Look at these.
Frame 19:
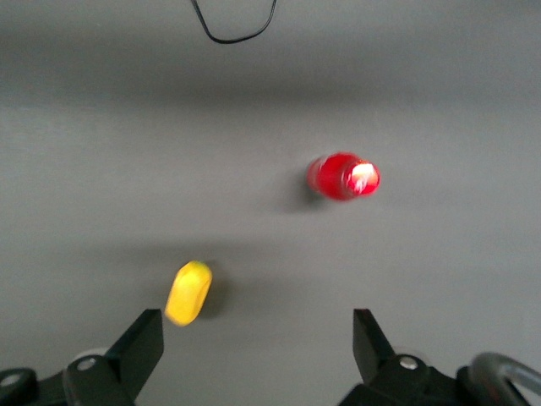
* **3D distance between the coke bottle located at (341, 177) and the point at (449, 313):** 32.9 centimeters.
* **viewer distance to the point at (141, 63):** 41.3 centimeters.
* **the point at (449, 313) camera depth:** 46.2 centimeters.
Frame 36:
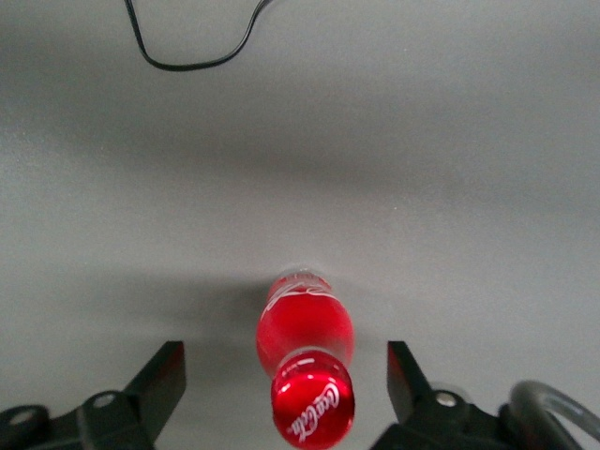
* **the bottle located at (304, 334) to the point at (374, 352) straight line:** 16.7 centimeters.
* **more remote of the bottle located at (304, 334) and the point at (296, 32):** The point at (296, 32).
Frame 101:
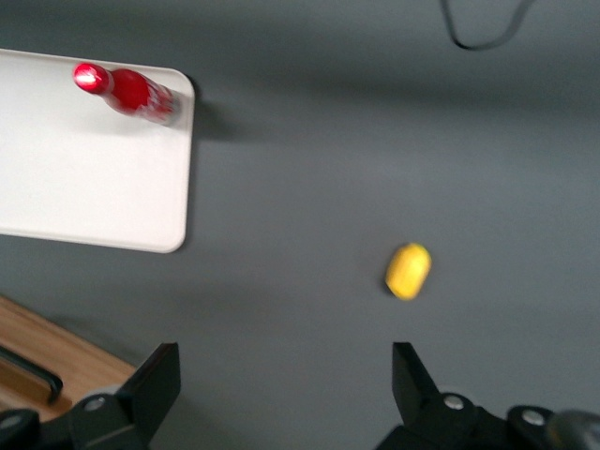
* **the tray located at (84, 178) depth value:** 53.4 centimeters.
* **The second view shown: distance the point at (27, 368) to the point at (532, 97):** 46.5 centimeters.
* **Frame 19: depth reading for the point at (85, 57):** 40.9 centimeters.
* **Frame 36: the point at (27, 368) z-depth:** 27.8 centimeters.
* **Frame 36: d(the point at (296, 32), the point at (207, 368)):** 28.0 centimeters.
